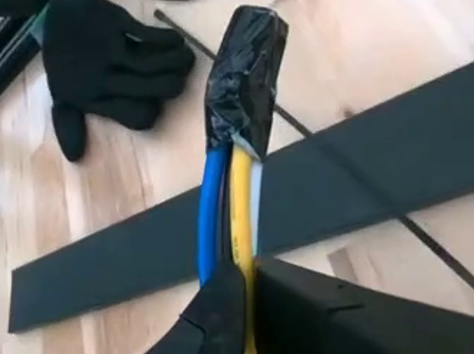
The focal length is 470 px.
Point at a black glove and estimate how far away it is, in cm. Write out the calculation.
Location: (118, 62)
Edge pixels: (71, 159), (129, 14)
Span in the image = sqrt((129 - 71)**2 + (159 - 14)**2) = 156 px
Physical span ~ 11.8 cm
Depth = focal length * physical span / span in the image = 470 * 11.8 / 156 = 35.6 cm
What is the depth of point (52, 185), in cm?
38.3
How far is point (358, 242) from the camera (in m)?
0.20
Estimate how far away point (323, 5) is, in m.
0.25
